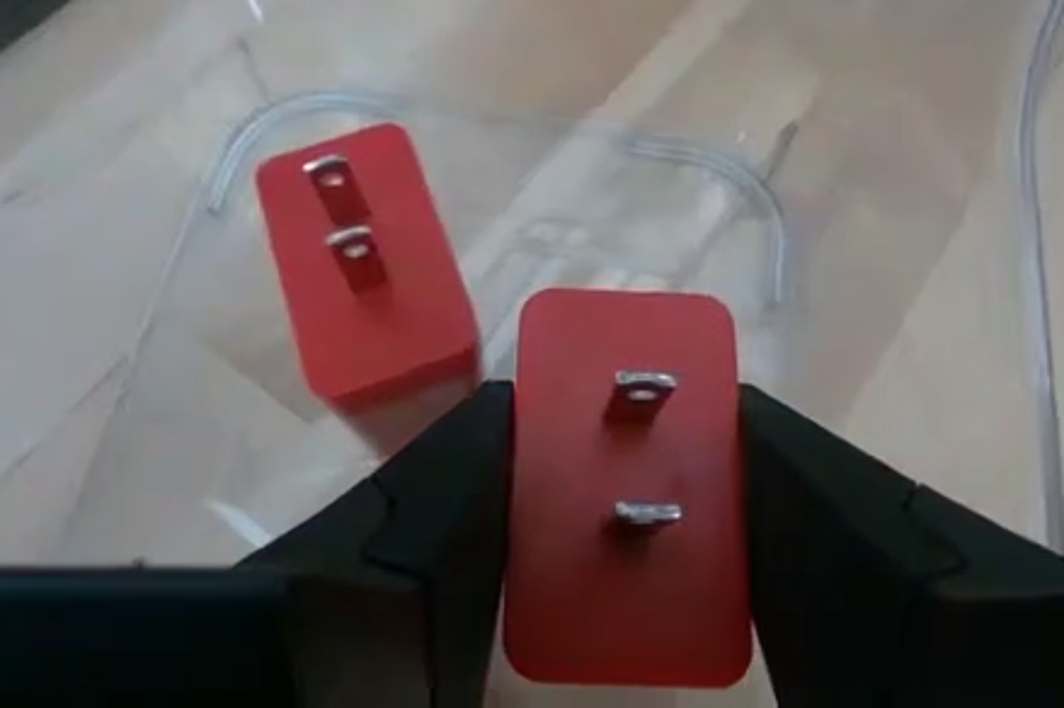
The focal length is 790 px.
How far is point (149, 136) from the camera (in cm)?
20.7
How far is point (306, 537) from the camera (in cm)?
6.4
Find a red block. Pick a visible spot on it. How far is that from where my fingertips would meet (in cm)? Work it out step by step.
Where the fingertips would meet: at (613, 417), depth ≈ 11.0 cm
Red block: at (379, 306), depth ≈ 12.2 cm
Forward = object depth - fingertip depth = 12.2 - 11.0 = 1.2 cm
Right of the fingertips ≈ -3.5 cm
Down from the fingertips ≈ -1.5 cm
Straight-line distance = √(forward² + right² + down²) = √(1.2² + (-3.5)² + (-1.5)²) = 4.0 cm
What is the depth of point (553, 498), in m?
0.090
